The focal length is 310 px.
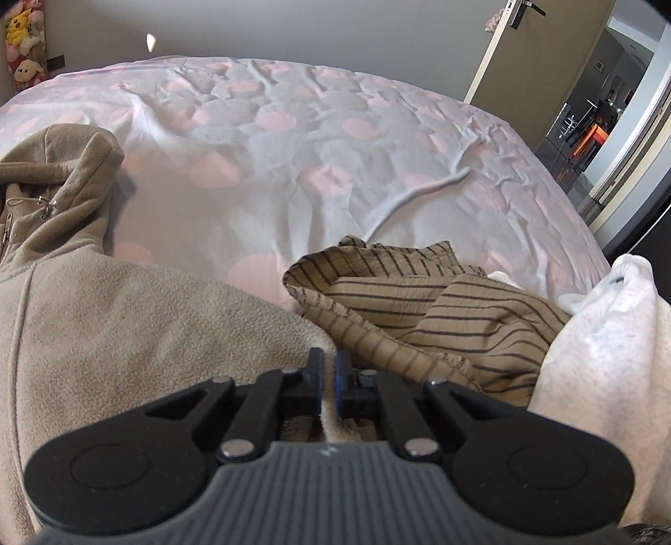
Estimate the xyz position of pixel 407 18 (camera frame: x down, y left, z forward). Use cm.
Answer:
(-124.2, -36.2, 106.8)

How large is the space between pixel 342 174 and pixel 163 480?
416 mm

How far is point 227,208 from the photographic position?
33.8 centimetres

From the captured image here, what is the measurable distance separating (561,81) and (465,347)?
1984 millimetres

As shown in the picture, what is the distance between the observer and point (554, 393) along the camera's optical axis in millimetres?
137

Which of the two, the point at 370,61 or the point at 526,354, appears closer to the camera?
the point at 526,354

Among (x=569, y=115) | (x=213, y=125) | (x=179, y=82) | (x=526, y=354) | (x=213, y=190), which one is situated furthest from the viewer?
(x=569, y=115)

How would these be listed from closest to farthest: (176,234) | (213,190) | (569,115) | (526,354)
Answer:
(526,354)
(176,234)
(213,190)
(569,115)

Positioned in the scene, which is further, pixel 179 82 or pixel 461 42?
pixel 461 42

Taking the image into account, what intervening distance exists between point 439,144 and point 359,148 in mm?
194

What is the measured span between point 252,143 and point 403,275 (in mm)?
314

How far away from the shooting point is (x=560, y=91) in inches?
47.95

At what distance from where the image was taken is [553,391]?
0.451 ft

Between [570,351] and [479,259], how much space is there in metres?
0.232

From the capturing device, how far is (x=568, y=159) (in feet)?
7.813

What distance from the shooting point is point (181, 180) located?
1.148ft

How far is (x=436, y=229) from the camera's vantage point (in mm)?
382

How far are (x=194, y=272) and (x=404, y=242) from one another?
23.4 centimetres

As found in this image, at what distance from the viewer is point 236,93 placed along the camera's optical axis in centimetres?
53.0

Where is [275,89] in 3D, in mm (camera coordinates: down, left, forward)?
(-403, 120, 567)

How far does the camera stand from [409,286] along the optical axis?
0.235 meters

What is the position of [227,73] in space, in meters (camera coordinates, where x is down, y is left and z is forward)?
(-0.483, 0.248, 0.591)
